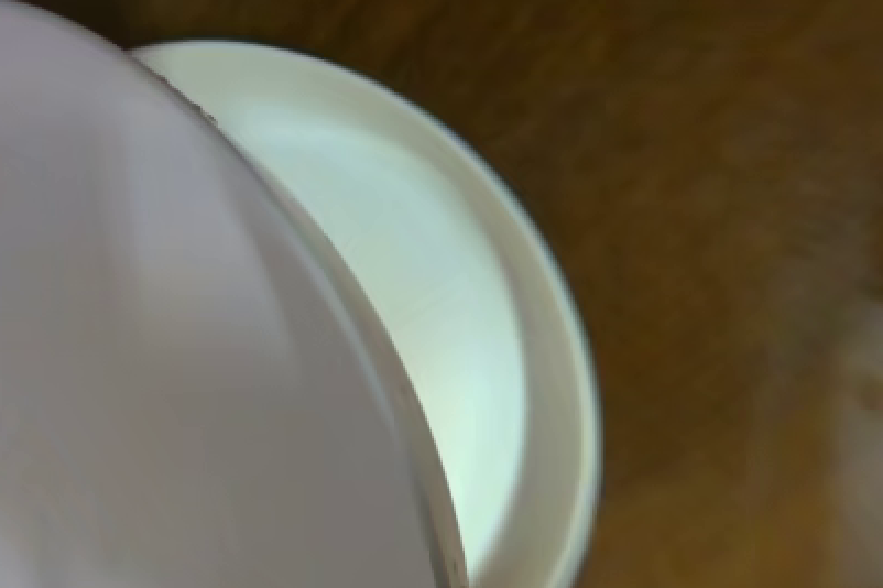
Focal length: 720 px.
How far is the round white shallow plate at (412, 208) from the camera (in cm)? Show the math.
Real size ≈ 15.0 cm
Edge pixels: (278, 48), (585, 545)
Size in pixels = √((585 − 278)² + (545 − 48)²) = 584 px
Depth = focal length × real size ÷ size in pixels = 720 × 15.0 ÷ 584 = 18.5 cm
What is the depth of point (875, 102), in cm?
16.4
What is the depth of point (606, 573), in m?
0.198
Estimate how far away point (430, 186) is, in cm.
18.0
